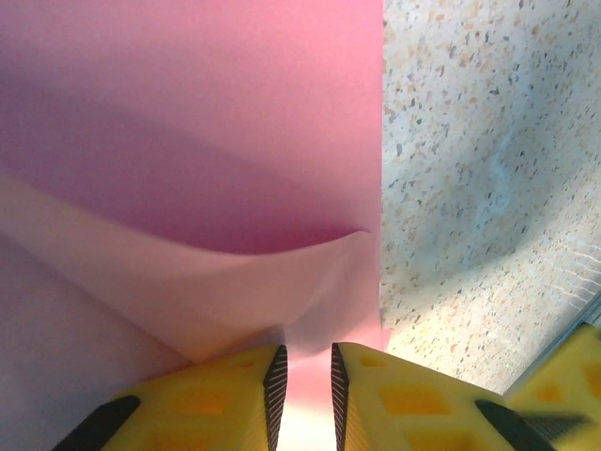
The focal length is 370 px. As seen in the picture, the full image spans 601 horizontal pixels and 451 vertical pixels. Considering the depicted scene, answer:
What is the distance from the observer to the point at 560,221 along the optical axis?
19.0 cm

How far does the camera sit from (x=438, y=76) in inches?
3.51

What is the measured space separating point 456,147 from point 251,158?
68mm

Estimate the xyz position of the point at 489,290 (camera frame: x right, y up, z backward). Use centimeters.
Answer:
(8.6, -3.0, -16.5)

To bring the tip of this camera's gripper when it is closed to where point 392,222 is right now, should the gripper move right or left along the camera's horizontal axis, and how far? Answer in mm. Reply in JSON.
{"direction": "right", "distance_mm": 24}

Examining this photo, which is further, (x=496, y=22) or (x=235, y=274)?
(x=496, y=22)

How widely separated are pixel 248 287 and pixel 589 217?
0.24m

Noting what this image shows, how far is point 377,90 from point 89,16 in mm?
55

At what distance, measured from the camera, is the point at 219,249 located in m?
0.07

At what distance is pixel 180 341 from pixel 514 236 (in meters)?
0.15

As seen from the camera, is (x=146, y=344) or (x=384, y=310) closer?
(x=146, y=344)

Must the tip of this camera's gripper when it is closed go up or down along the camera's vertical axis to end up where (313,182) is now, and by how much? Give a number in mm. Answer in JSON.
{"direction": "up", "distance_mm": 43}

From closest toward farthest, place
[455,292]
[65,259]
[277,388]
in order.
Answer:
[65,259] → [277,388] → [455,292]

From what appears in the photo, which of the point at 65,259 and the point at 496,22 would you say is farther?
the point at 496,22

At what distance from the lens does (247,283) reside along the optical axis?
0.08 m

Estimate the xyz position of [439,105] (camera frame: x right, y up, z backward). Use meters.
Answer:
(0.036, 0.031, -0.094)

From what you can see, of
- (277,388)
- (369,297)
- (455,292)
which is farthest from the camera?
(455,292)

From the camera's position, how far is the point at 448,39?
0.09 metres

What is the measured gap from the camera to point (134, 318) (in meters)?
0.06

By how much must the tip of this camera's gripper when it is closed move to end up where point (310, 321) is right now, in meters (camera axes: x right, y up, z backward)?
(0.001, 0.009, -0.001)

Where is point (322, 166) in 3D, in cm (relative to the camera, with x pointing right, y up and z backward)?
(0.5, 1.2, -7.7)

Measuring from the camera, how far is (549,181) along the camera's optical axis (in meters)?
0.16

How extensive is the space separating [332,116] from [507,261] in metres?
0.13

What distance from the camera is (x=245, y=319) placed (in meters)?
0.08

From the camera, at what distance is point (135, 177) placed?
0.183 feet

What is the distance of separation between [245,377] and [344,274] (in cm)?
3.7

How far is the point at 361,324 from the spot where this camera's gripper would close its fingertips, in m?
0.02
